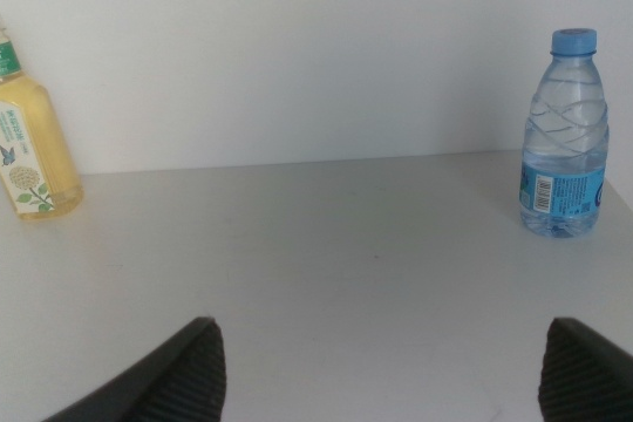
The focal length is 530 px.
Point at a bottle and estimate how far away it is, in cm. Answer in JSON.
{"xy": [564, 151], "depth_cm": 40.7}
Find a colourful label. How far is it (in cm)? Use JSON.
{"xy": [562, 195], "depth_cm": 41.7}
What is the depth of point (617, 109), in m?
0.60
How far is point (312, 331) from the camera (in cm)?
37.1
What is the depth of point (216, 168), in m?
0.66
